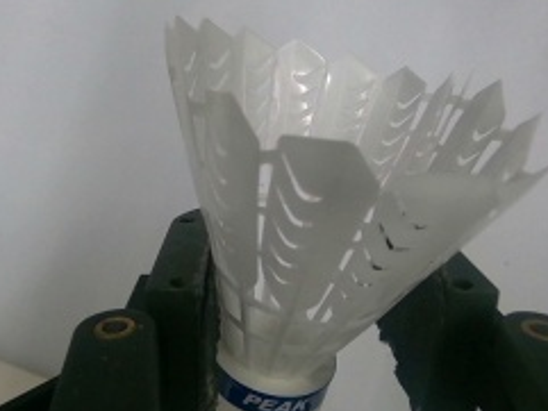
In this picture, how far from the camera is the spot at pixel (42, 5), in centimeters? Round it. 28 cm.
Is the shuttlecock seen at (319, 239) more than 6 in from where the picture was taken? Nope.
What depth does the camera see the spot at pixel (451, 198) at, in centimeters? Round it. 6 cm.
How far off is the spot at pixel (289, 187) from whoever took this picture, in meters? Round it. 0.06 m.
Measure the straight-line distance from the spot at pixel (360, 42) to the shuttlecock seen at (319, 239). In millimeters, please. 222 mm.
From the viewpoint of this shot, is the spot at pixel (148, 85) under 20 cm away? Nope.
